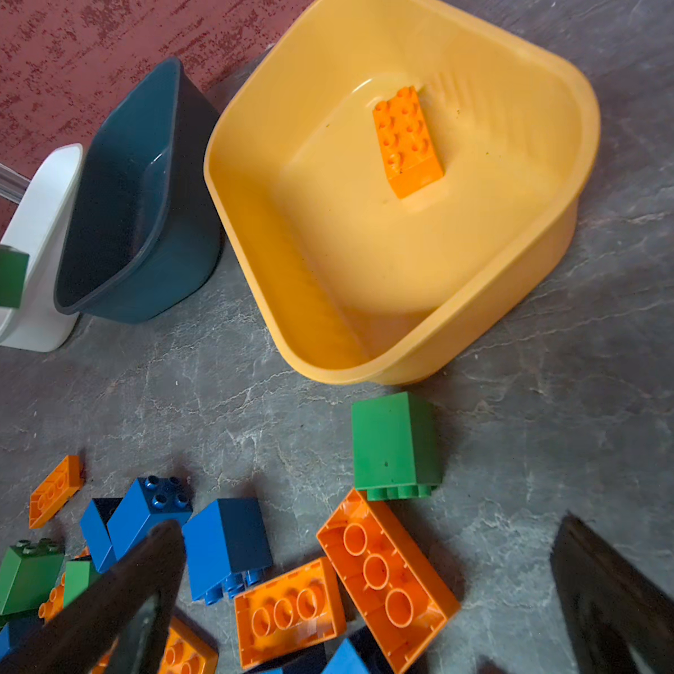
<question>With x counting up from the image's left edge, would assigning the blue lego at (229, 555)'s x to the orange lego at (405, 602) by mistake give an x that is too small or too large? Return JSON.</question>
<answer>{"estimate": "too small"}</answer>
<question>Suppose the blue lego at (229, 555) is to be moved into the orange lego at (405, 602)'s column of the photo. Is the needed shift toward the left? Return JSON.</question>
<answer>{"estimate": "no"}</answer>
